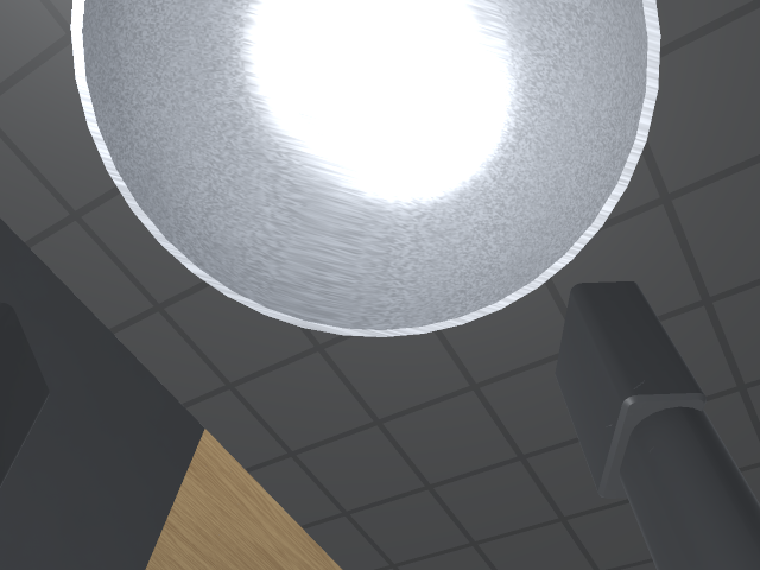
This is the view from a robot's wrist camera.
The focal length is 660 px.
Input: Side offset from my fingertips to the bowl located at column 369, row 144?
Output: Right by 1.2 centimeters.
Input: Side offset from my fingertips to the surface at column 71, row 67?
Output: Left by 9.1 centimeters.
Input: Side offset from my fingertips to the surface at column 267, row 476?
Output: Left by 4.2 centimeters.
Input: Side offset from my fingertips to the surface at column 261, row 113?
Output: Left by 2.5 centimeters.
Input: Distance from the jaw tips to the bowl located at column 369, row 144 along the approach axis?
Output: About 14.7 centimeters.
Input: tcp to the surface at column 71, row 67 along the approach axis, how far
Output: About 16.4 centimeters.
